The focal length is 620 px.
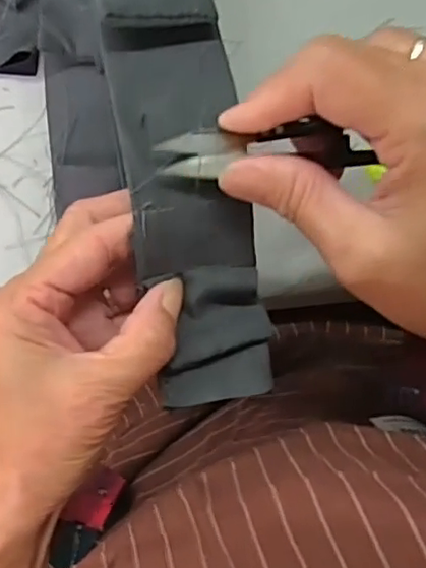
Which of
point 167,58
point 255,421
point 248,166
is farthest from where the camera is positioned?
point 255,421

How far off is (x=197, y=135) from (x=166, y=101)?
0.022 m

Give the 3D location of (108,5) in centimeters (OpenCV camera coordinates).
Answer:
(-3.9, -9.8, 23.8)

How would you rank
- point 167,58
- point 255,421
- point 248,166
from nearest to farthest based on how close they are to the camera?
point 248,166
point 167,58
point 255,421

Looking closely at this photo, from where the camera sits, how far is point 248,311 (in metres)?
0.246

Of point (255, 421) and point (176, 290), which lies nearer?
point (176, 290)

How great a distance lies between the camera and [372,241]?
0.680 ft

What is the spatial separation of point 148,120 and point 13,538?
6.46 inches

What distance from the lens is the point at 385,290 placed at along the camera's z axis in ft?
0.700

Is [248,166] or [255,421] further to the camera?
[255,421]

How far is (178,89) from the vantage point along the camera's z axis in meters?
0.244

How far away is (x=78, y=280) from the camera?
22.6 cm

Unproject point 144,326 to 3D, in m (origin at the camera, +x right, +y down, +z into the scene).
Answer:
(-0.025, 0.016, 0.219)

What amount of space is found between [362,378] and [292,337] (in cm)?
5.1

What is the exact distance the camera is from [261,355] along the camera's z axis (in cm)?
23.9

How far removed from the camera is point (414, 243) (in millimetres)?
203

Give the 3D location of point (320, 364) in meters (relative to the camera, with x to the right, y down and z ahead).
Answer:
(0.071, 0.055, 0.418)

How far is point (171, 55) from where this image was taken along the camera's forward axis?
24.8cm

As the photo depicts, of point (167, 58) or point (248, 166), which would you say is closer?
point (248, 166)

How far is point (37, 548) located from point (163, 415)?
15.2 centimetres

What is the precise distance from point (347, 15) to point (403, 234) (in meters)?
0.210

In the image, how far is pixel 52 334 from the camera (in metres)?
0.215

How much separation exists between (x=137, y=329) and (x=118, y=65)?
100 millimetres
